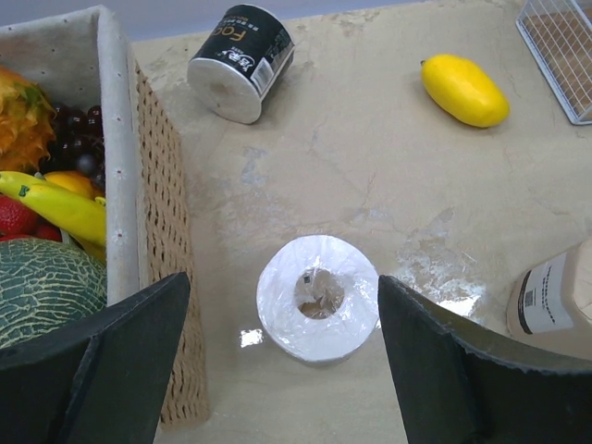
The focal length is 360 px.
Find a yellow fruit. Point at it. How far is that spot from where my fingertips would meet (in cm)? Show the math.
Where the fingertips would meet: at (281, 284), depth ≈ 14.8 cm
Yellow fruit: at (455, 82), depth ≈ 42.9 cm
Forward = object depth − fingertip depth = 42.9 − 14.8 = 28.1 cm
Right of the fingertips ≈ 19.3 cm
Down from the fingertips ≈ -19.5 cm
Straight-line distance = √(forward² + right² + down²) = √(28.1² + 19.3² + (-19.5)²) = 39.3 cm
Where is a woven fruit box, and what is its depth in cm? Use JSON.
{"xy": [77, 55], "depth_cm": 34.0}
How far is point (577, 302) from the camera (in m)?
0.259
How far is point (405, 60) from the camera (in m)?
0.515
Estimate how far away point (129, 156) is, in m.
0.261
